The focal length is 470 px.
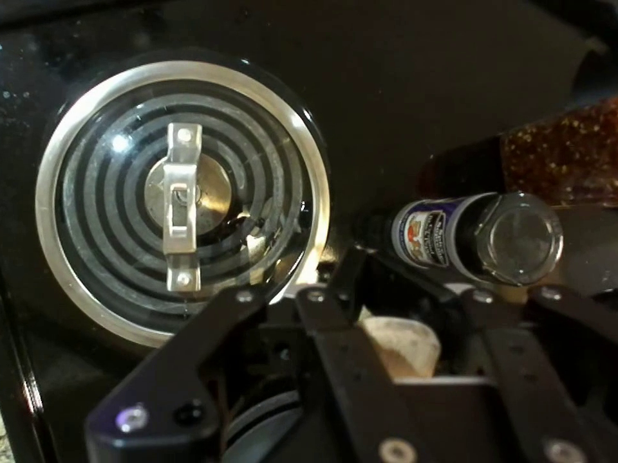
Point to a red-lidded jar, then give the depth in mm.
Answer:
[583,154], 268 mm

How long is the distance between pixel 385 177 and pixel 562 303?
223mm

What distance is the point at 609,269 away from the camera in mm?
378

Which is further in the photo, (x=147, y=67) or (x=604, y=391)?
(x=147, y=67)

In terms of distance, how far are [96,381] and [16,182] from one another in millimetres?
136

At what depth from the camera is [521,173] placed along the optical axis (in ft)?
1.073

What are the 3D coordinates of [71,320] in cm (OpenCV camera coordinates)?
(-15.1, 5.7, 29.4)

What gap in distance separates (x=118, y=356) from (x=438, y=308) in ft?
0.796

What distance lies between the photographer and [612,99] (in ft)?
0.811

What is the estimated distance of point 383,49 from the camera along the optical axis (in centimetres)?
33.6

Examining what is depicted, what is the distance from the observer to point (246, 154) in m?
0.301

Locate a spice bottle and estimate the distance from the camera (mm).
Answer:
[435,231], 265 mm

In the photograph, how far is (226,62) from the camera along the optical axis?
0.986 feet

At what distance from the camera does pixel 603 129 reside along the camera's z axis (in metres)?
0.253

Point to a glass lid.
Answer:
(184, 199)

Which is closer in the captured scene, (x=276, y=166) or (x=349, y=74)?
(x=276, y=166)

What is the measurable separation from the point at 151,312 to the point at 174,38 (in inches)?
7.00

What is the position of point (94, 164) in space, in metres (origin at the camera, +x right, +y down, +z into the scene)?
(-0.132, -0.041, 0.284)

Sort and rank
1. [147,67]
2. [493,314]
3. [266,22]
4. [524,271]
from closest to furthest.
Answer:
[493,314] < [524,271] < [147,67] < [266,22]

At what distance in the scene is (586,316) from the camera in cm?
11.8
